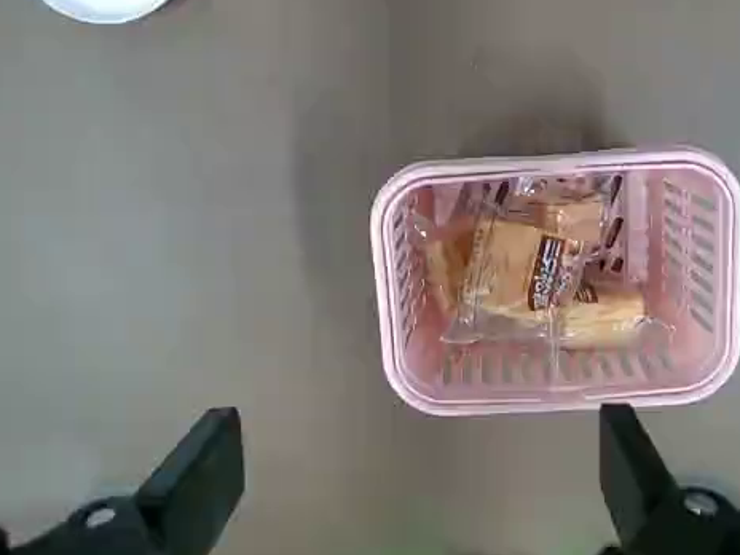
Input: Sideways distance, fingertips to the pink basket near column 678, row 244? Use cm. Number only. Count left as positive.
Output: -19.9
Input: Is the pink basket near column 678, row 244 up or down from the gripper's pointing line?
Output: down
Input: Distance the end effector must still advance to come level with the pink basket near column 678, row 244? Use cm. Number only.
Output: 38.3
